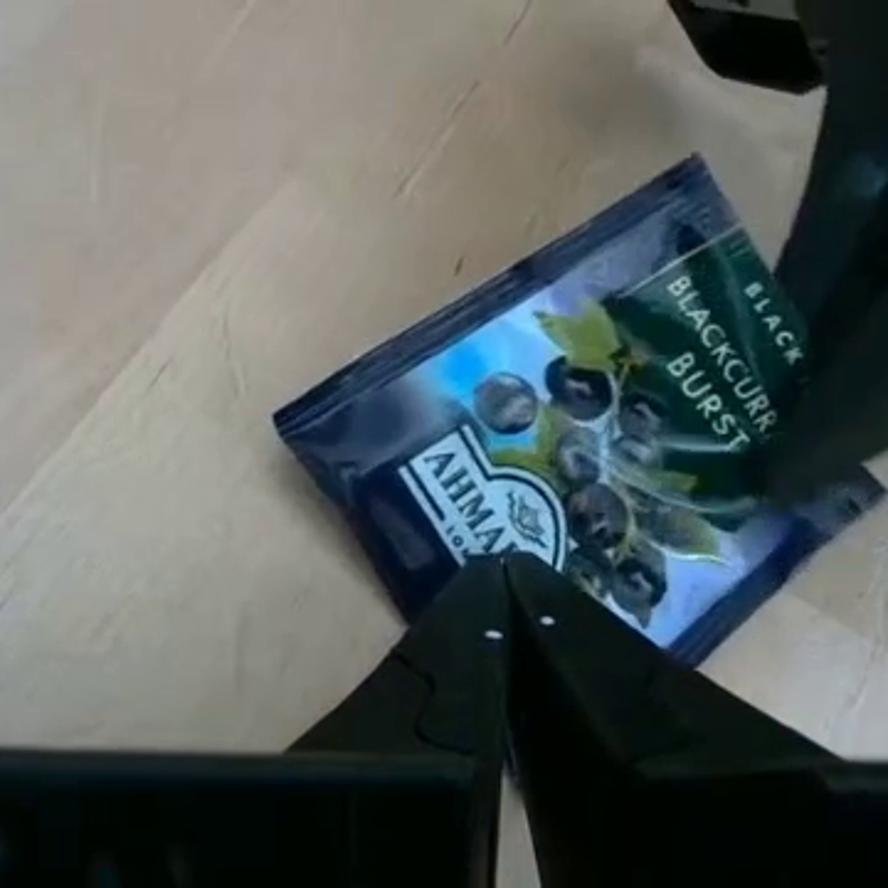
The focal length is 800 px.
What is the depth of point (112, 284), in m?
0.117
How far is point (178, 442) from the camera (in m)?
0.109
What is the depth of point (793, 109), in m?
0.211
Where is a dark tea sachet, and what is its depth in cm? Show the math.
Position in the image: (546, 427)
Opposite edges: (484, 286), (711, 650)
Size in the image = √((711 - 484)² + (650 - 286)²) = 429 px
Actual size ≈ 6.2 cm
Distance = focal length × actual size / size in the image = 800 × 6.2 / 429 = 11.6 cm
